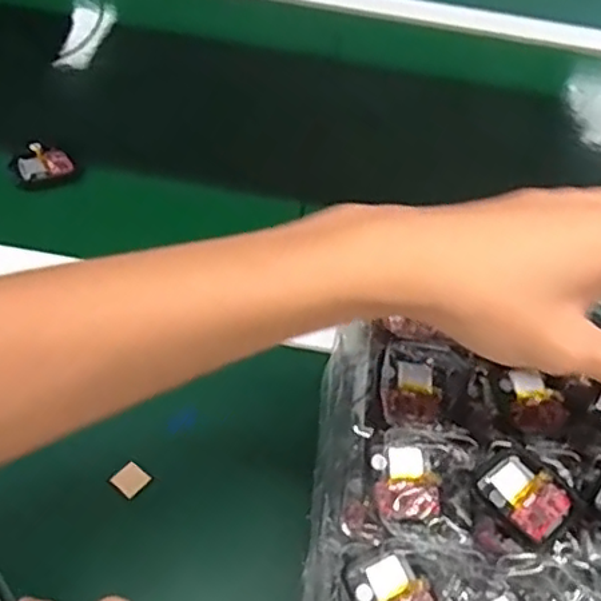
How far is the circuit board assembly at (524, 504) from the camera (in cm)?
33.8
